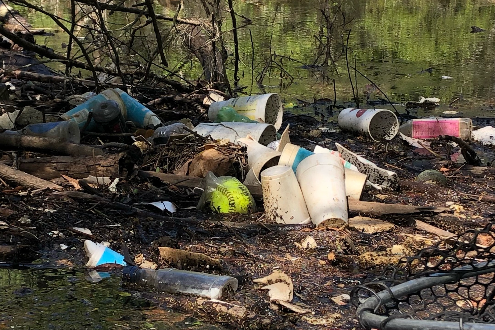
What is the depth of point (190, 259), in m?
3.740
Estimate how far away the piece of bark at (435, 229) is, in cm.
426.2
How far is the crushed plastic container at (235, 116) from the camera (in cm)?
586.7
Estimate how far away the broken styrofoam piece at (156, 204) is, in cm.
451.6
